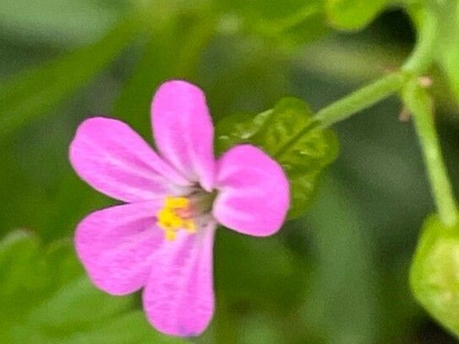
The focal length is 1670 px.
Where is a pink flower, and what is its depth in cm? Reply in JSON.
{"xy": [169, 207], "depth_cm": 8.2}
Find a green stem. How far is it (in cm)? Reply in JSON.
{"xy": [432, 152], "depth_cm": 8.1}
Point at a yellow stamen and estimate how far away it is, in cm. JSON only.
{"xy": [175, 216], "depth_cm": 8.2}
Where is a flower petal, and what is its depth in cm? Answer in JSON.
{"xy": [121, 162], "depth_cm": 8.1}
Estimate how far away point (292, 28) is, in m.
0.10
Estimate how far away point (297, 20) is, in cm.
9.9
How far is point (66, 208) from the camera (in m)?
0.11
